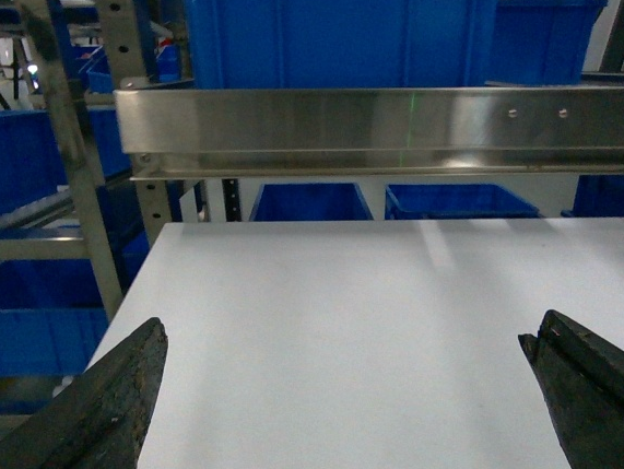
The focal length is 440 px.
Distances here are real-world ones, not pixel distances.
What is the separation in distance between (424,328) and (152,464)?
258mm

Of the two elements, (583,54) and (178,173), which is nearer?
(178,173)

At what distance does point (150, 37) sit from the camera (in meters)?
0.599

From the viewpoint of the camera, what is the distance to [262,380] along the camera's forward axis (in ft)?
1.221

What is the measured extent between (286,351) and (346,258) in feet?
0.535

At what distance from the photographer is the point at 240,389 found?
364mm

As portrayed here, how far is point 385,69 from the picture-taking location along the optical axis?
1.607 ft

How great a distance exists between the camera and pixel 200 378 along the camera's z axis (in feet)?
1.224

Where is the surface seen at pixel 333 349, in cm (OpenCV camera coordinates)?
(2.0, 10.5, 40.2)

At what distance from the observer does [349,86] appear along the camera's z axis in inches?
19.57

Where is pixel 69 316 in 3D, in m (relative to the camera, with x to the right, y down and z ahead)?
(-0.510, 0.173, 0.927)

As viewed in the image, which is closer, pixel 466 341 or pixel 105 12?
pixel 466 341

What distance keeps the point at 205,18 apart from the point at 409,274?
353 millimetres

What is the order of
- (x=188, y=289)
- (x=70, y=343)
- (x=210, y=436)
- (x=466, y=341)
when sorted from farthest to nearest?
1. (x=70, y=343)
2. (x=188, y=289)
3. (x=466, y=341)
4. (x=210, y=436)

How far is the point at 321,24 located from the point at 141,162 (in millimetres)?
273

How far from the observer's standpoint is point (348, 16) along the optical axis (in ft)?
1.535

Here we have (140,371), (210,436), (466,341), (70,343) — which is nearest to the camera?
(140,371)

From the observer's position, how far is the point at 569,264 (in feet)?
1.701

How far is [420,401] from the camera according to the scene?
351mm

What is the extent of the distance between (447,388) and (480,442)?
1.99 inches

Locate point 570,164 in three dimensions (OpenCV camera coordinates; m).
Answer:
(0.318, -0.086, 0.539)

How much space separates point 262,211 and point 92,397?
53.15 inches

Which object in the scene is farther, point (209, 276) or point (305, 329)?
point (209, 276)
